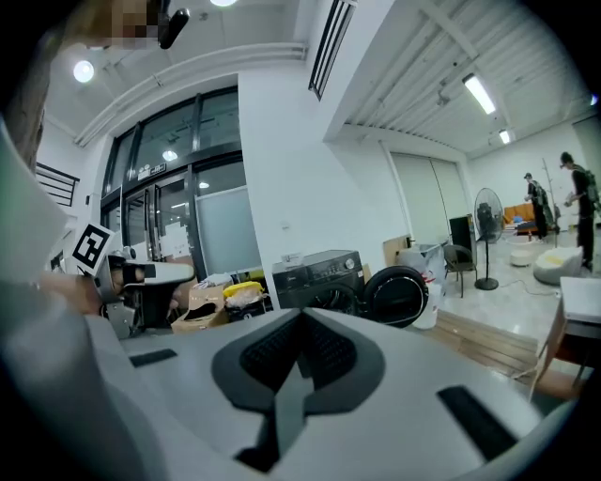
Am I right that the spot at (192,253) is closer to the camera than the spot at (407,198), or not? Write 1 for yes and 0 for no.
=> 1
how far away is the spot at (392,177) from the camera in this shot
Measure in m.
=> 2.01
Give me the range from the camera to the spot at (306,201). Measure in m.
=> 1.76
Checking: how far is the spot at (332,189) from my camera right now (m)?
=> 1.82
From the spot at (326,160), how far is the spot at (306,201) (m)?
=> 0.70
